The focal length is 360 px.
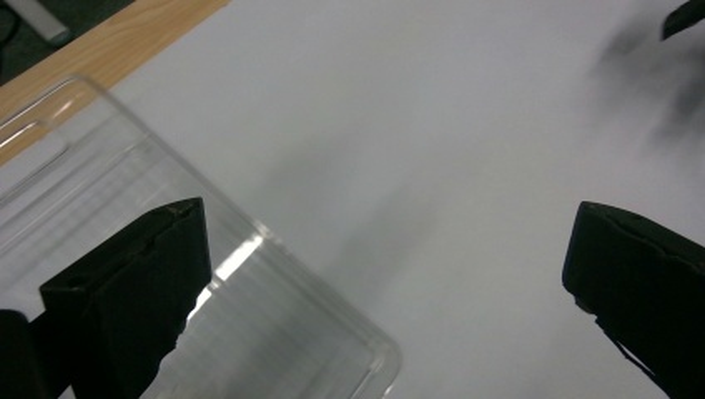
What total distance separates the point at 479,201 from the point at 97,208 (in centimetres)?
28.7

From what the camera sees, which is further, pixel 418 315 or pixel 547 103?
pixel 547 103

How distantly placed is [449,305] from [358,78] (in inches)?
7.98

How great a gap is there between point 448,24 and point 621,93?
0.561 ft

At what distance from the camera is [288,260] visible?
25.6cm

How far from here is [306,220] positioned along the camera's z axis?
0.880 ft

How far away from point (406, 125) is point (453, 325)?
16.0 centimetres

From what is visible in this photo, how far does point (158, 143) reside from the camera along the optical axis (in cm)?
28.5

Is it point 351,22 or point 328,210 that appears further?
point 351,22

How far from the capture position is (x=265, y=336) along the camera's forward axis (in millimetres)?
236

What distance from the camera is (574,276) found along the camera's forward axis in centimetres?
8.6

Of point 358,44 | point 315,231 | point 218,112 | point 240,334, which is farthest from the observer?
point 358,44

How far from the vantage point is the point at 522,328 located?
0.805 feet

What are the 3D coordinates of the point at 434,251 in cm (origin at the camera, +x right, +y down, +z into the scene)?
(6.0, 3.8, 26.3)

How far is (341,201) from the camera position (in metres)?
0.275

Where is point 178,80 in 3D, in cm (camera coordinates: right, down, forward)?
(-15.0, -10.3, 31.0)

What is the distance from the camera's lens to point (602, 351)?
9.51 inches

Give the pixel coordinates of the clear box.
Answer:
[275, 333]
